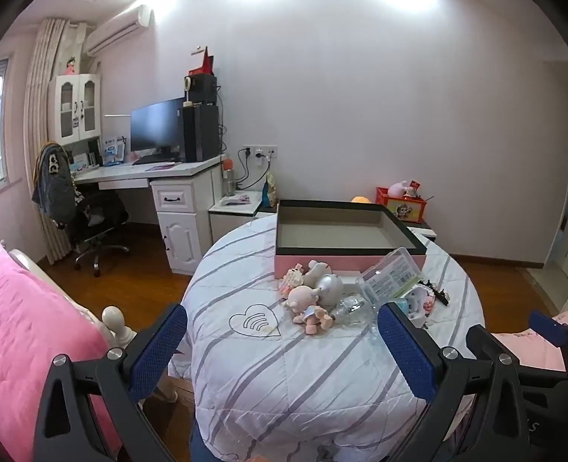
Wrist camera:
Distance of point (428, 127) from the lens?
130.3 centimetres.
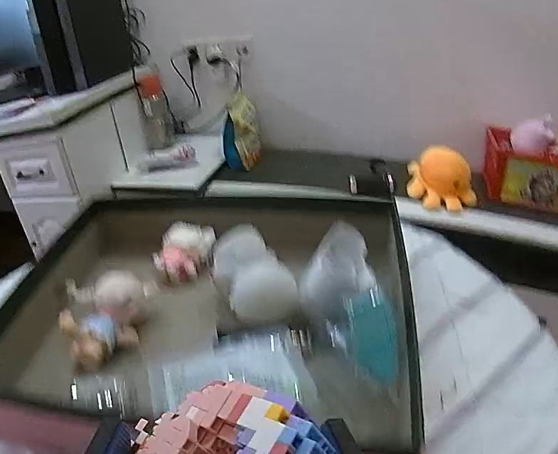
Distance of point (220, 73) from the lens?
140.1 centimetres.
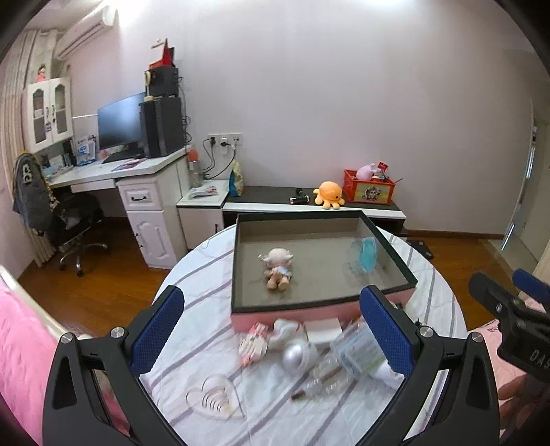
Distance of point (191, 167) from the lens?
134.2 centimetres.
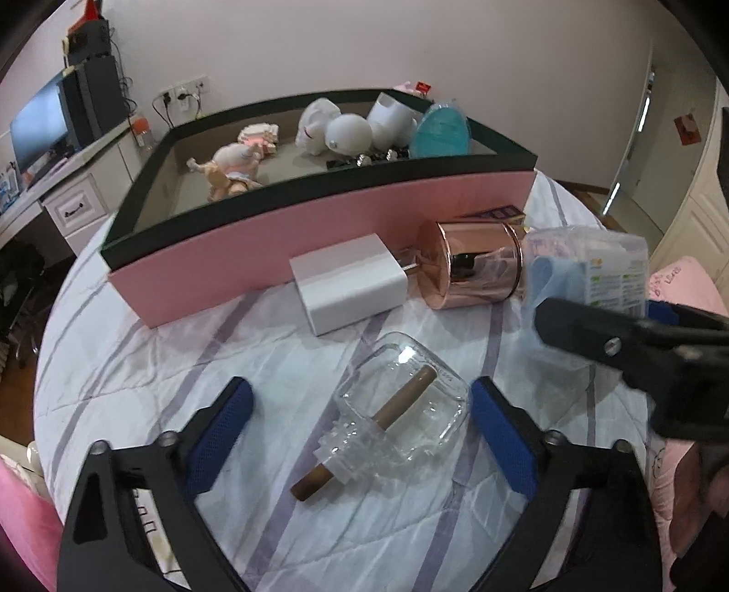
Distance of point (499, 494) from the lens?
8.3 centimetres.
